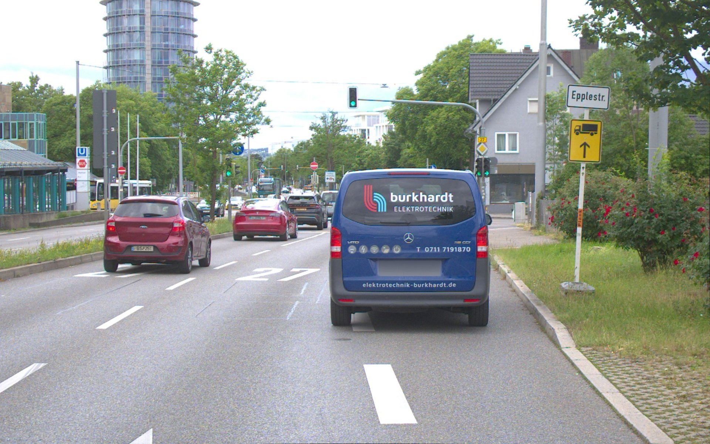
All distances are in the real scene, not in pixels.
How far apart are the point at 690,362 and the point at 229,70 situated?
40729 millimetres

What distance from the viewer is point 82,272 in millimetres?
24149

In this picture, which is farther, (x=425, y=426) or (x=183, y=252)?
(x=183, y=252)

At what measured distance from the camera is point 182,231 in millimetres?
23844

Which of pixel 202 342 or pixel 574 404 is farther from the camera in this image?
pixel 202 342

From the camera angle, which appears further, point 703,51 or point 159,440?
point 703,51

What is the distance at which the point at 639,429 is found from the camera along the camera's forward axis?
8.41 metres

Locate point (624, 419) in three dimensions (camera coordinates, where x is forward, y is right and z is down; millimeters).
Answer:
(8810, 1891, 1397)

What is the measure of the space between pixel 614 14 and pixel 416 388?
9491mm

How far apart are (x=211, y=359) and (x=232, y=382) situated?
1321 millimetres

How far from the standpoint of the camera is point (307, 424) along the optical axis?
8703 mm

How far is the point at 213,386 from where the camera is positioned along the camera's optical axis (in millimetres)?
10296

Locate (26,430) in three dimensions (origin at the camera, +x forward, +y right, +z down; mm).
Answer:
(8201, -2113, 1371)

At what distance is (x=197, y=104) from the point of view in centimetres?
5187

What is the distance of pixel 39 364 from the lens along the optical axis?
1133 centimetres

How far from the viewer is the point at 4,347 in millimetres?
12552

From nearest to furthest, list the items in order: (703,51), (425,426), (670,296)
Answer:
1. (425,426)
2. (670,296)
3. (703,51)

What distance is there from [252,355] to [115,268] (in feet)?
40.1

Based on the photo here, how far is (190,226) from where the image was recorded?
23508 mm

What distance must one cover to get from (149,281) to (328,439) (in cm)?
1445

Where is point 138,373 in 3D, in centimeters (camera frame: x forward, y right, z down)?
(1100, -186, 135)

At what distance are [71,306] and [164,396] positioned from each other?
25.5ft

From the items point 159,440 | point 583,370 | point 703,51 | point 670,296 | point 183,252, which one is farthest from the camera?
point 183,252
